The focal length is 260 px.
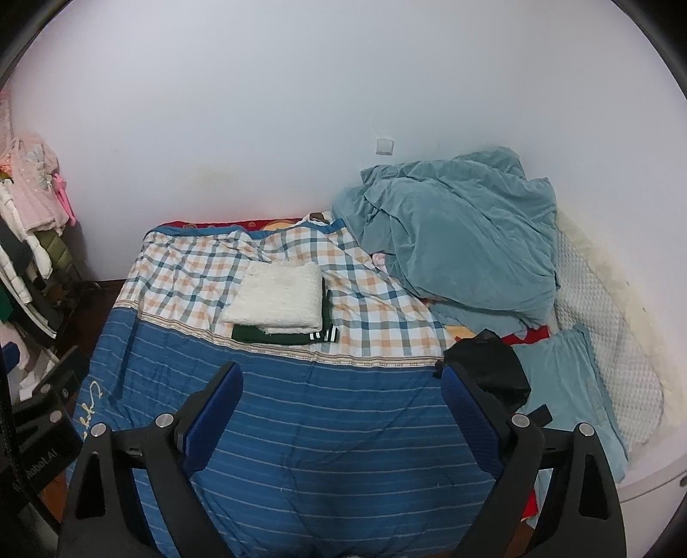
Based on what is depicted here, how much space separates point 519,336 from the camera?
36.09 inches

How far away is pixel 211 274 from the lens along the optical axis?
41.70 inches

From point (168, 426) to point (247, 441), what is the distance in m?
0.706

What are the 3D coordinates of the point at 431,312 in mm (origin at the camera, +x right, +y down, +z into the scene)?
(345, 72, 992)

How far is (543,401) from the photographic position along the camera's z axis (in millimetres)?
672

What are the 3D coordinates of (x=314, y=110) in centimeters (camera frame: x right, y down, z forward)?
(-13.0, -82.2, 96.5)

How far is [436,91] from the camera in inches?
35.31

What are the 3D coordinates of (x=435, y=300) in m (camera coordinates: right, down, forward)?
(0.363, 0.023, 1.003)

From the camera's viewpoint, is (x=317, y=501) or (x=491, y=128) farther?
(x=491, y=128)

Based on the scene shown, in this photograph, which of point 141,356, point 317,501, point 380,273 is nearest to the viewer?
point 317,501

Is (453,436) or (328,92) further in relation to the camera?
(328,92)

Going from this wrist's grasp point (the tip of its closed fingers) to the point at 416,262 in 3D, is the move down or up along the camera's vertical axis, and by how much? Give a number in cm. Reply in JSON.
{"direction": "up", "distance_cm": 15.6}

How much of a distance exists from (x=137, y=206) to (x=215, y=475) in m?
1.458

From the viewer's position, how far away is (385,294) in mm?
1023

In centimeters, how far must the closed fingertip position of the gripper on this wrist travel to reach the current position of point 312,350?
75.1

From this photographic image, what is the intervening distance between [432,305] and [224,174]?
115.2 cm

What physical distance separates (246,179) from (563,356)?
1624 millimetres

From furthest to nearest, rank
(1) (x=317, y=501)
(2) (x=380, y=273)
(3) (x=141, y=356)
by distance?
(2) (x=380, y=273) → (3) (x=141, y=356) → (1) (x=317, y=501)

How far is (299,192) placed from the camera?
127.0 centimetres

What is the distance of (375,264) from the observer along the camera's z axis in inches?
43.30

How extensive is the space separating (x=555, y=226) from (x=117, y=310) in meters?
1.949

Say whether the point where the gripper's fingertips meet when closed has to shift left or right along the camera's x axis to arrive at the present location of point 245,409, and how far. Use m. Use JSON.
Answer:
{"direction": "left", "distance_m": 0.290}

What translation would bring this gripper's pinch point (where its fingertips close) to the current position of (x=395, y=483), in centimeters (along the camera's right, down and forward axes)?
(14.0, 47.5, 44.1)

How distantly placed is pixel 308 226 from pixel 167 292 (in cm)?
72.0

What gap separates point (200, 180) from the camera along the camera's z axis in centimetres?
113.0

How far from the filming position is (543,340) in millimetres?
842

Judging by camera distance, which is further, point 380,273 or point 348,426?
point 380,273
